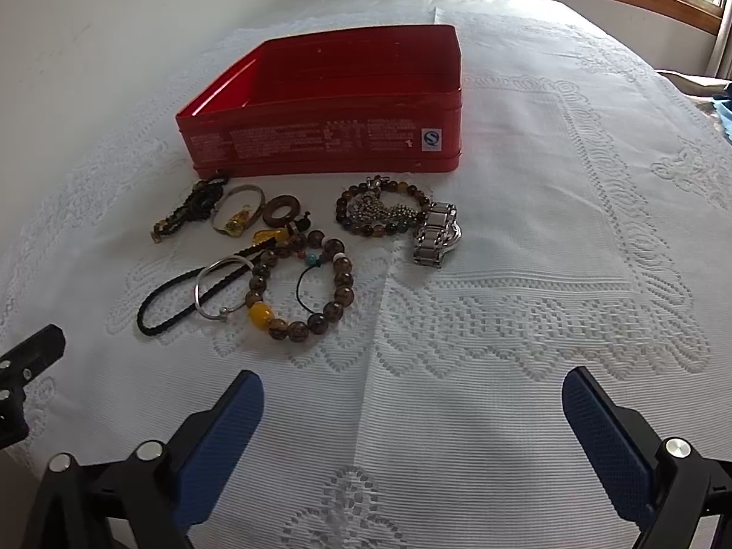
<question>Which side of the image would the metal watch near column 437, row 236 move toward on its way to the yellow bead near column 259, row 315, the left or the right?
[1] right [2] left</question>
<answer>2</answer>
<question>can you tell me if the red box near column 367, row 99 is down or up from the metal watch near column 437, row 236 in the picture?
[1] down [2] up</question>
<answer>2</answer>
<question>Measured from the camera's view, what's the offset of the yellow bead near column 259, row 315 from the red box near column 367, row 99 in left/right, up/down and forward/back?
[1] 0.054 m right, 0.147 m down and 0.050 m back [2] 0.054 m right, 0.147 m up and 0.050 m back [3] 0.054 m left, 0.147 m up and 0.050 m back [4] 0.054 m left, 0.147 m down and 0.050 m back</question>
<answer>4</answer>
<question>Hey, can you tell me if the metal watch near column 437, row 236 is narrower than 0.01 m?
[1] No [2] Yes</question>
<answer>1</answer>
